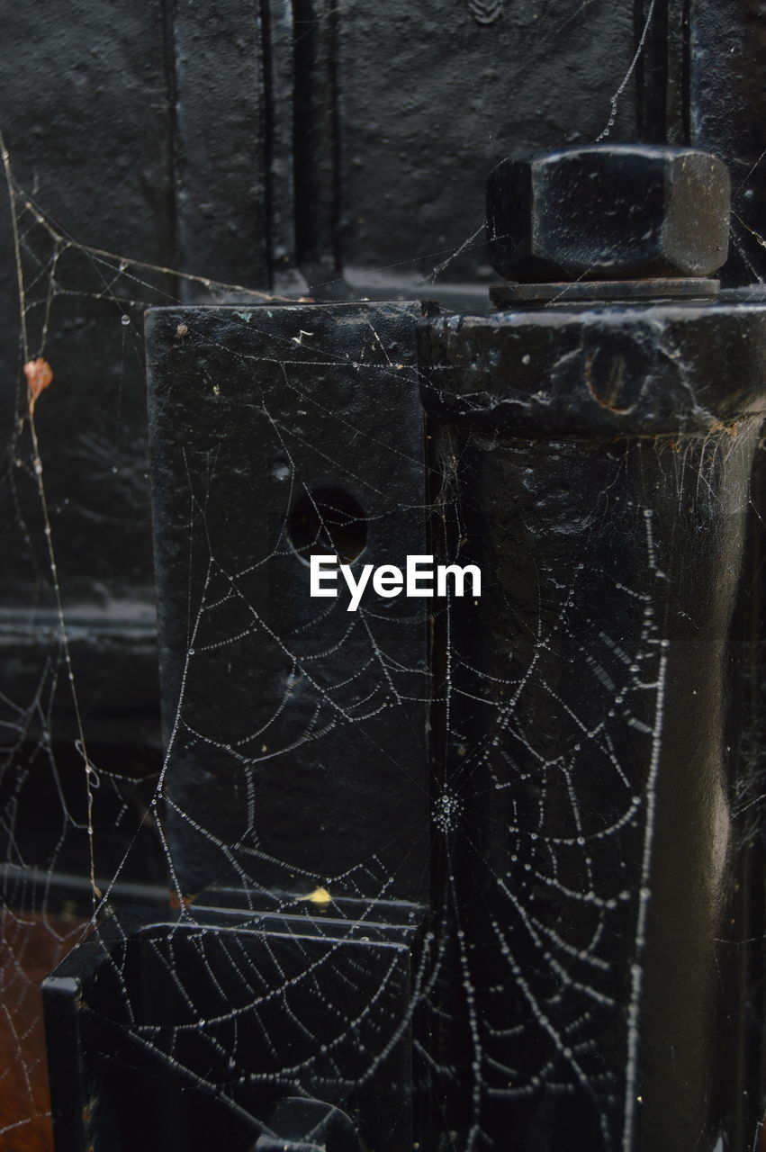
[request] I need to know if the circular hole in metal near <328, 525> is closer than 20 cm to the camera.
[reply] No.
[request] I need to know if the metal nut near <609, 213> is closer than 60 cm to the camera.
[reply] Yes.
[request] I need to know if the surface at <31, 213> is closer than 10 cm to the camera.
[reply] No.
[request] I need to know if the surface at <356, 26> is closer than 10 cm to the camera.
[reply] No.
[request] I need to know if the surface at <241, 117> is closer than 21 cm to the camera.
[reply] No.
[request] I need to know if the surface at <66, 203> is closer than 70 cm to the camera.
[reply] Yes.
